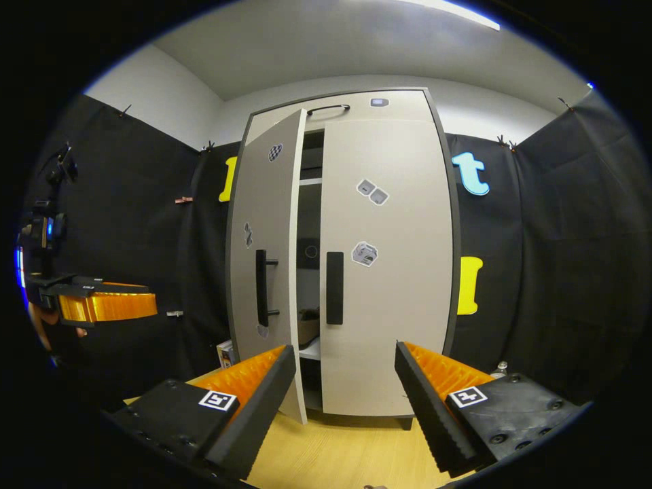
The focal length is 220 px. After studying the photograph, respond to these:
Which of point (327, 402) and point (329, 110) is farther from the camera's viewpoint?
point (329, 110)

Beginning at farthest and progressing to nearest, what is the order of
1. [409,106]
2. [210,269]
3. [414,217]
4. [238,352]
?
[210,269]
[238,352]
[409,106]
[414,217]

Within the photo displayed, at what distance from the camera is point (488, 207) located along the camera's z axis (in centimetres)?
82.5

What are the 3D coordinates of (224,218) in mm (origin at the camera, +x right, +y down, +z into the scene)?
(-542, -159, 1060)

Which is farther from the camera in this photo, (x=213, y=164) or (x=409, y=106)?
(x=213, y=164)

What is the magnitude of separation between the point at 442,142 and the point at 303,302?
0.694 meters

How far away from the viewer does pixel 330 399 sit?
1.121 feet

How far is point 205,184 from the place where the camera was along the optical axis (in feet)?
3.694

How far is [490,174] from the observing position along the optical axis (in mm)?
822

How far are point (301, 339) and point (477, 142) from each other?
132.0cm

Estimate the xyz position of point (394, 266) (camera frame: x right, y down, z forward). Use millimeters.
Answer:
(111, 40, 337)

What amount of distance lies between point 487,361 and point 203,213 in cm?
186.8

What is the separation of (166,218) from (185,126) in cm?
87.8

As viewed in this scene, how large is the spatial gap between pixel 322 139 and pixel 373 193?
0.315 m

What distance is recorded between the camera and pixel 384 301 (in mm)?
335

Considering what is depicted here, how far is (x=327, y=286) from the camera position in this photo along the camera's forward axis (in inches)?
13.45

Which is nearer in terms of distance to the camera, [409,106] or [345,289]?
[345,289]

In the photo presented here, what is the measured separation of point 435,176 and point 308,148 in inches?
16.42

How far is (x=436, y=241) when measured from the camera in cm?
32.8

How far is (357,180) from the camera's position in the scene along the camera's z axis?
356mm

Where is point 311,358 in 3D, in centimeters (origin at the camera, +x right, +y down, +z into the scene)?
(-3.8, 29.8, 43.9)

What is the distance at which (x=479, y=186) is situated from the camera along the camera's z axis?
33.11 inches

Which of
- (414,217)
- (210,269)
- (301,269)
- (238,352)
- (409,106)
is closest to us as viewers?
(414,217)
